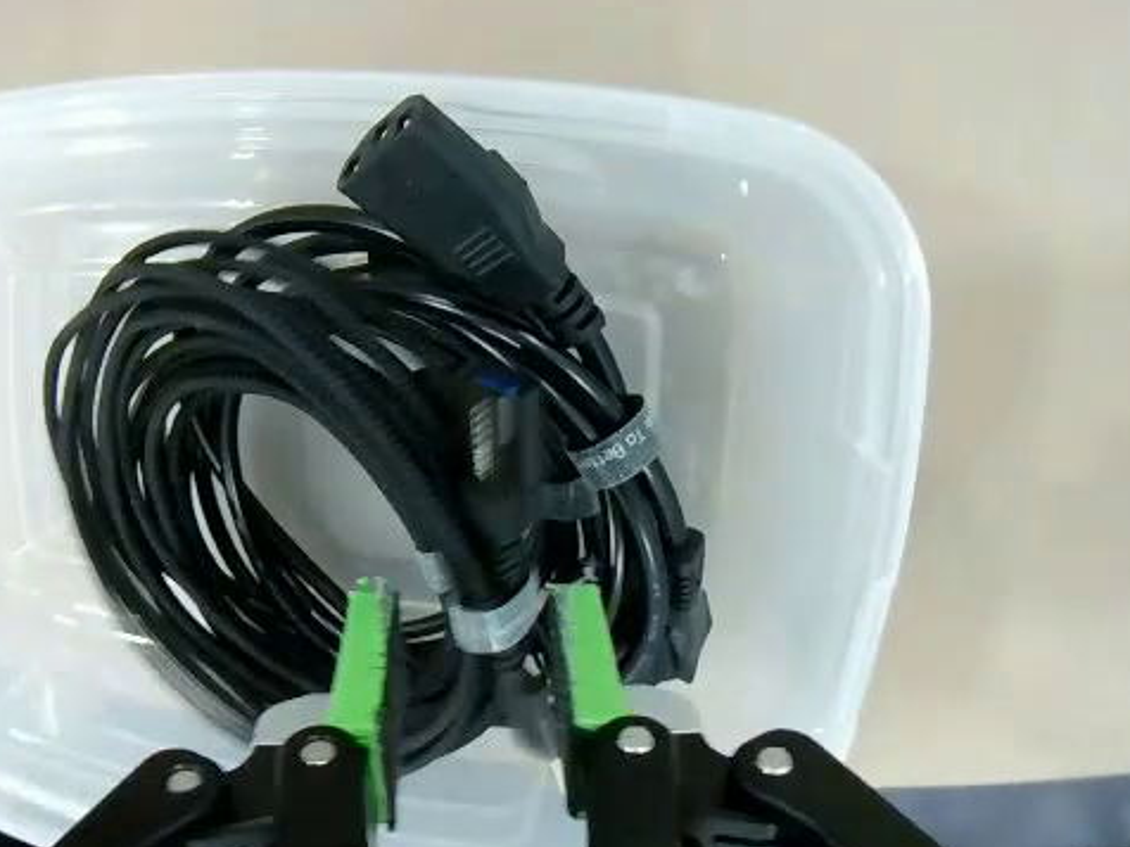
- depth of the chunky plug: 153 millimetres
- the chunky plug aperture needed: 23 millimetres
